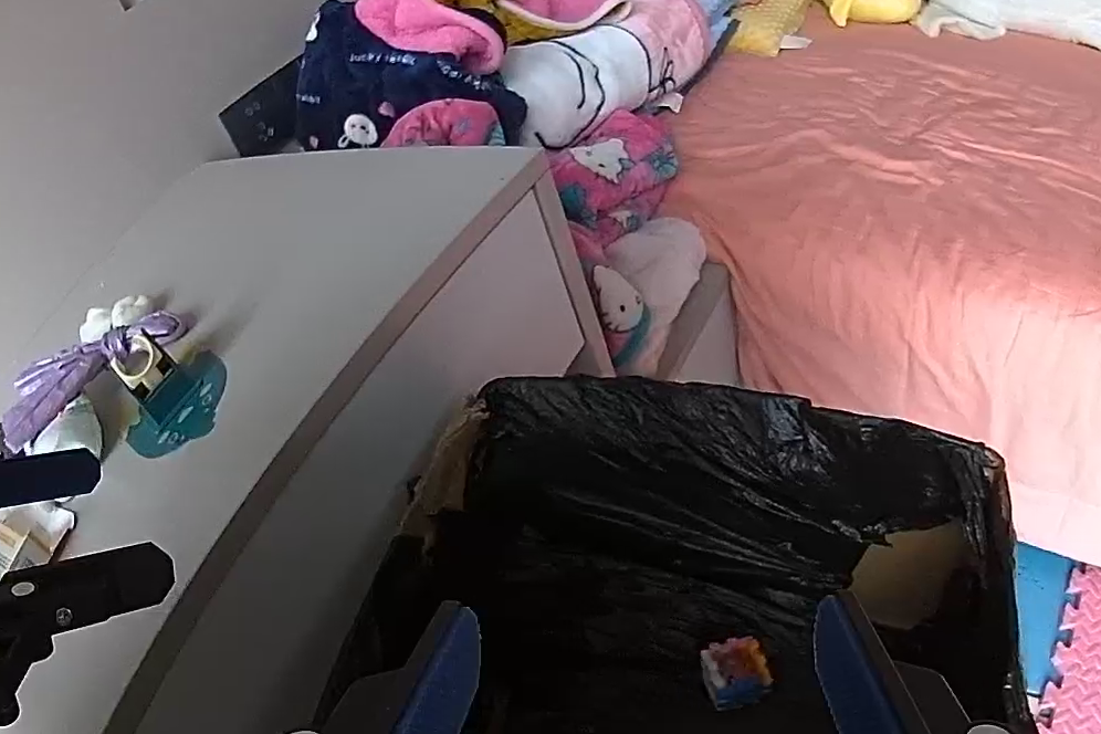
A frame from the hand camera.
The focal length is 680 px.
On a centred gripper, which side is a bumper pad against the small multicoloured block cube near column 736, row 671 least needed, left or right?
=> left
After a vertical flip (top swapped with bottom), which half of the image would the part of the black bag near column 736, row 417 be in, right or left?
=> right
